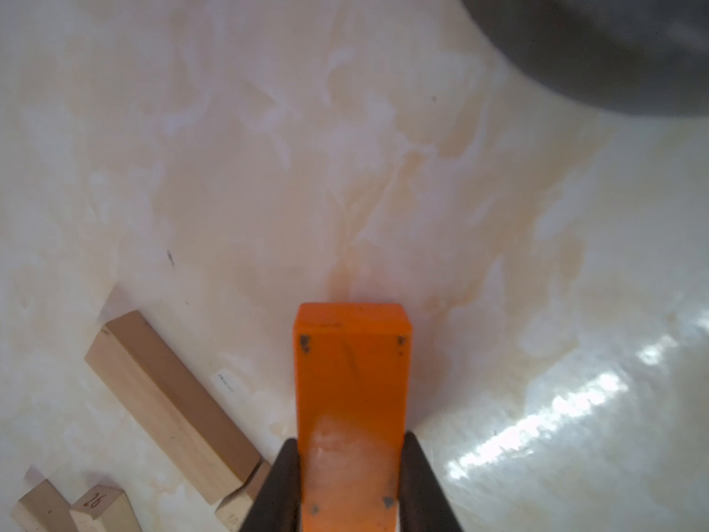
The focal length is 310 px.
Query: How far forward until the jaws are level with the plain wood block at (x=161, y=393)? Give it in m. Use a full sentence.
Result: The forward offset of the plain wood block at (x=161, y=393) from the gripper's fingertips along the gripper's pointing direction is 0.022 m.
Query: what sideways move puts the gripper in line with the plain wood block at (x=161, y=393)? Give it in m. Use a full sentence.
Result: The left/right gap between the gripper fingers and the plain wood block at (x=161, y=393) measures 0.067 m to the left.
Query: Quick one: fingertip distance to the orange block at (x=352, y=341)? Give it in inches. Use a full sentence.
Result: The distance separating the orange block at (x=352, y=341) from the fingertips is 1.7 in.
